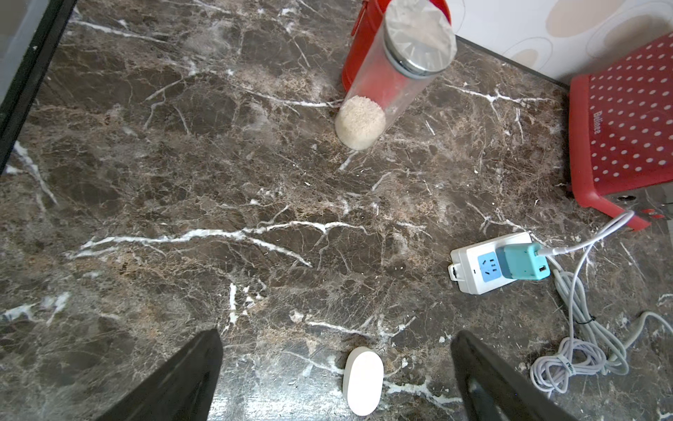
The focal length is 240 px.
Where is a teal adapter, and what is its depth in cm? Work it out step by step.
Location: (527, 265)
Edges: (522, 243), (524, 279)
Size in pixels = sqrt((524 - 522)^2 + (279 - 243)^2) = 36 px
Actual size ≈ 4.3 cm
Depth = focal length * actual size / size in pixels = 240 * 4.3 / 36 = 28.7 cm
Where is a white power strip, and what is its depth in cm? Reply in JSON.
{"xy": [475, 269], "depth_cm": 31.9}
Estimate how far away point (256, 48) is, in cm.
32.1
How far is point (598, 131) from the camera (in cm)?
42.4
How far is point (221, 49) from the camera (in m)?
0.306
